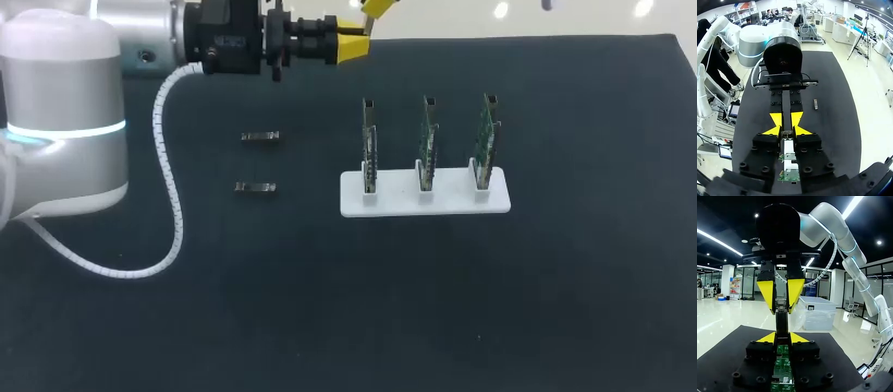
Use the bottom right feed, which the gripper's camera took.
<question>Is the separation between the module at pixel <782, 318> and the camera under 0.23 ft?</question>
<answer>no</answer>
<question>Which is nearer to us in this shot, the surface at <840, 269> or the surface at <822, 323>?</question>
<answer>the surface at <822, 323></answer>
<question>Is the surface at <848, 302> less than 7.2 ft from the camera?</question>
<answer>no</answer>
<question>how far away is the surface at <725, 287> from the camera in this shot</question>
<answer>15.1 ft</answer>
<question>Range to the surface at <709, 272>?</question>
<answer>14.9 ft</answer>
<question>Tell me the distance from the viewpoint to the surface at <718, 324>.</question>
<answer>5.9 ft</answer>
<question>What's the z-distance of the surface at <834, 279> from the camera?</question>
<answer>17.7 ft</answer>
